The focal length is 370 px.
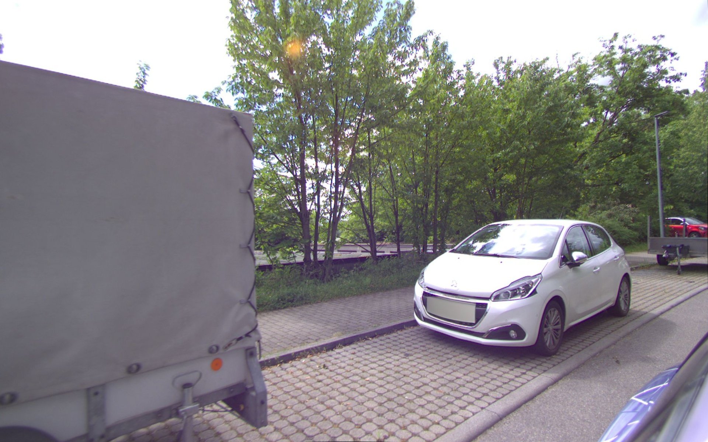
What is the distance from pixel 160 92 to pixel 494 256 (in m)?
4.02

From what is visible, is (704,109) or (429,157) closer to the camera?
(429,157)

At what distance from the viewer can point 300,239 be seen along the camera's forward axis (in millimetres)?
8336

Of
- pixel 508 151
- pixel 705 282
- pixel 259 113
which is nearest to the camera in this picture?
pixel 259 113

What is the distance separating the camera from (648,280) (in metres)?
8.45

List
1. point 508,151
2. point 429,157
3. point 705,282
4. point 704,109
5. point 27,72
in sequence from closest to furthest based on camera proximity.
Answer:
point 27,72 → point 705,282 → point 429,157 → point 508,151 → point 704,109

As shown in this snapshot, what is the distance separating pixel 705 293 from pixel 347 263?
8.21 m

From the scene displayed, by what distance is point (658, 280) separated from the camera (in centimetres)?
854

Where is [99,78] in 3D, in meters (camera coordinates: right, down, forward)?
(-1.07, -0.57, 1.57)

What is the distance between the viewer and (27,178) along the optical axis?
1.43 meters

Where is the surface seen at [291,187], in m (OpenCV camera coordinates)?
(-1.53, -0.75, 9.75)

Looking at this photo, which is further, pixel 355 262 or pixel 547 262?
pixel 355 262

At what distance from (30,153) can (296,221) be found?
8196 millimetres

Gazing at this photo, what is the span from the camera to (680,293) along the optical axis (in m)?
7.02

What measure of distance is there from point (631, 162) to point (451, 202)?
39.8ft

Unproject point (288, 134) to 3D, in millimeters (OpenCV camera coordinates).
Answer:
(-1241, -1616, 7481)

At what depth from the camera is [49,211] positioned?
146 centimetres

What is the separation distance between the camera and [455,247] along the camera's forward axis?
5.43 metres

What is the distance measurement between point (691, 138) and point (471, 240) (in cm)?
1744

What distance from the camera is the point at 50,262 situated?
4.73 ft

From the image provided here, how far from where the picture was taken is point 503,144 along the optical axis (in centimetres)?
1291

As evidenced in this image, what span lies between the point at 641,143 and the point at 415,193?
15.8 meters

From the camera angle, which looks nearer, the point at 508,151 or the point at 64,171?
the point at 64,171
